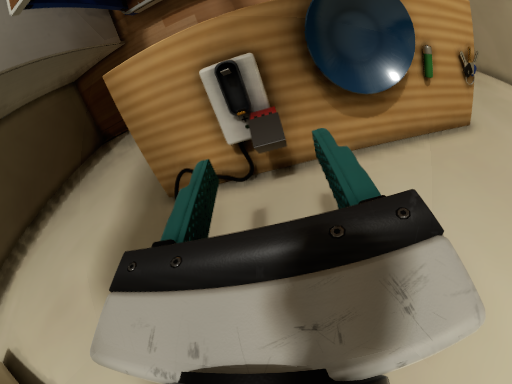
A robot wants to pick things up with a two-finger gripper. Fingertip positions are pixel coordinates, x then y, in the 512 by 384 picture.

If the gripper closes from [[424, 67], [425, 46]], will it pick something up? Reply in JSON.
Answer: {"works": false, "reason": "too_narrow"}

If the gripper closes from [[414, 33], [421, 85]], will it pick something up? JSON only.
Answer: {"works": false, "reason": "slips"}

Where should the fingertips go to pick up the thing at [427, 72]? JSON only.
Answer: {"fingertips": [[424, 86], [425, 34]]}

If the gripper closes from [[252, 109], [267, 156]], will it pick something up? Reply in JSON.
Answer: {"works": true}

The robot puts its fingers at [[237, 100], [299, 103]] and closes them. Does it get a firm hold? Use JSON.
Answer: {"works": false, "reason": "misses"}

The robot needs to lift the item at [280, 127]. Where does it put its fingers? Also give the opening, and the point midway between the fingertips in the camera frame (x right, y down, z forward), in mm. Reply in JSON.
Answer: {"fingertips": [[244, 138], [291, 125]], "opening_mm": 58, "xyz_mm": [14, -71, 257]}

